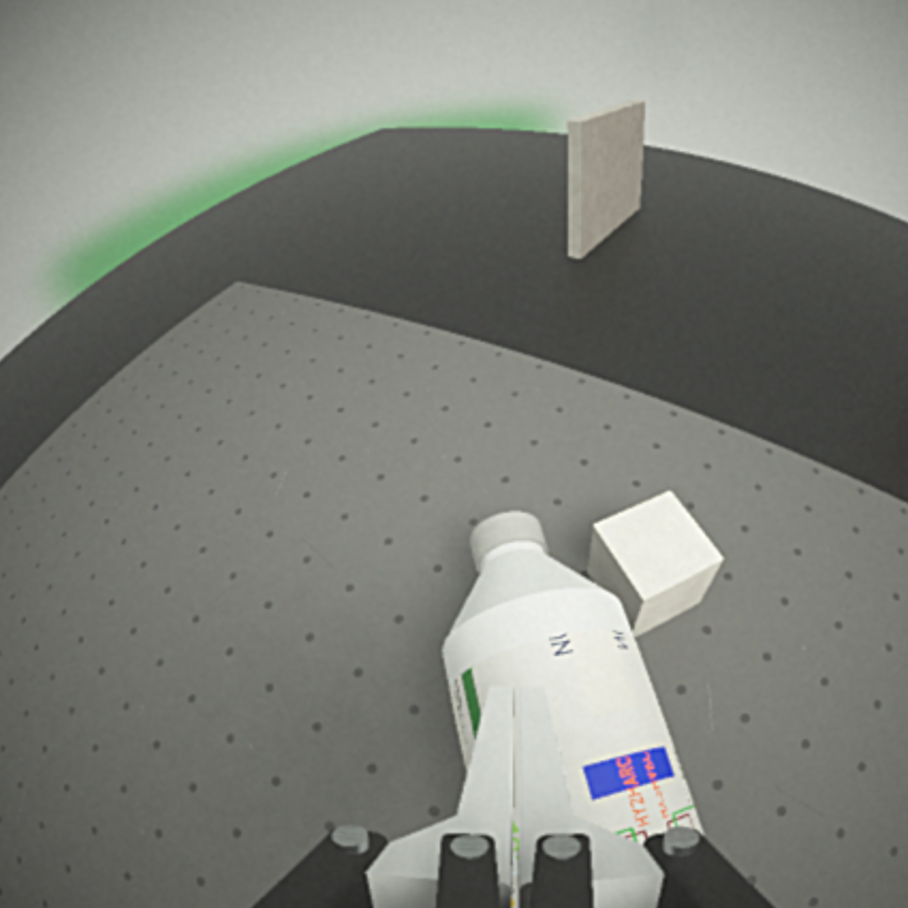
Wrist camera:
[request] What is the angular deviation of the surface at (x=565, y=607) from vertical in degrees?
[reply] 75
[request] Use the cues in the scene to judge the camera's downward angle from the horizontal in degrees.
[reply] 46
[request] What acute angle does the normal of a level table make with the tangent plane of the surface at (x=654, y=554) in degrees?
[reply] 90
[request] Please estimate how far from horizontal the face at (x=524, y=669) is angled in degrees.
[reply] 14
